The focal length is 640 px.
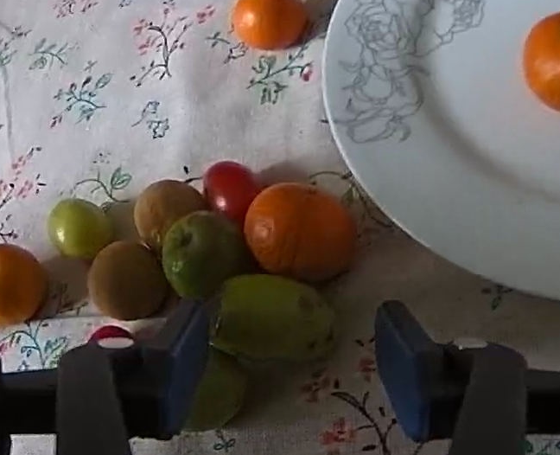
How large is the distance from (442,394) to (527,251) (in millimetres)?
82

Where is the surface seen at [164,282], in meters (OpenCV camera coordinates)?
(-0.039, 0.019, 0.216)

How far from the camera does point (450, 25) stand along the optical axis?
0.727 ft

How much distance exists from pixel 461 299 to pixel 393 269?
0.95 inches

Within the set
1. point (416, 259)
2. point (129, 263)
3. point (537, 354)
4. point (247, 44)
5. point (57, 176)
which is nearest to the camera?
point (537, 354)

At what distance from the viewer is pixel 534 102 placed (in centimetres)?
19.2

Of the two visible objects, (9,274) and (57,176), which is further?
(57,176)

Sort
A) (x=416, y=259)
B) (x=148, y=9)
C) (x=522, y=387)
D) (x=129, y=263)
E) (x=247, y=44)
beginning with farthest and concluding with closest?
(x=148, y=9) > (x=247, y=44) > (x=129, y=263) > (x=416, y=259) > (x=522, y=387)

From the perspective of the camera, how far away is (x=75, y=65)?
1.068 ft

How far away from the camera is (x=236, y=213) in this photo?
209 mm

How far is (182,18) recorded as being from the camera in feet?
0.983

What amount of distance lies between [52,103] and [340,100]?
177 millimetres

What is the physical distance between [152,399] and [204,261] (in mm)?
97

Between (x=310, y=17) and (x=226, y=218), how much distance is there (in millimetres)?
111

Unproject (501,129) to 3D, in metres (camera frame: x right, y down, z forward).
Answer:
(0.070, -0.030, 0.193)

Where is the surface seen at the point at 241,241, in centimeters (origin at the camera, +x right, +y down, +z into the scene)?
(-1.2, 0.4, 19.5)

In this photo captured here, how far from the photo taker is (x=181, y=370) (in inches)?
4.23

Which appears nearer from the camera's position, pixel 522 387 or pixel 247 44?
pixel 522 387

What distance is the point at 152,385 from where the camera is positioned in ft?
0.320

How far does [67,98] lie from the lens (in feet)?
1.032

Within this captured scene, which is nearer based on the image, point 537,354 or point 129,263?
point 537,354

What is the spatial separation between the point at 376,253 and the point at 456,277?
0.027 m

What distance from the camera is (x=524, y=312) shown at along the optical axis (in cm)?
16.7
